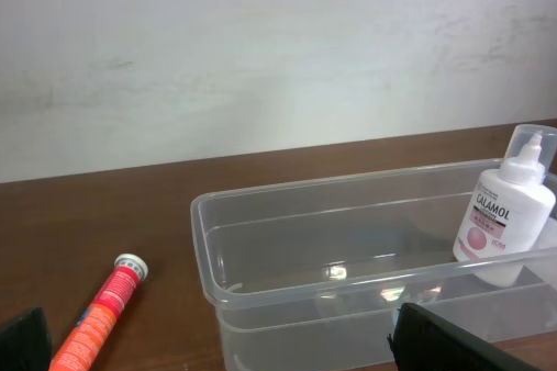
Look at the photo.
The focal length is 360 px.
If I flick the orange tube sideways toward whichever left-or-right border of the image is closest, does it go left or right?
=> left
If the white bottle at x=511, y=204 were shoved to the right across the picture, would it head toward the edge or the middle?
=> the edge
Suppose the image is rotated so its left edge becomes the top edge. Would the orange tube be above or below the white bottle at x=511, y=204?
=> above
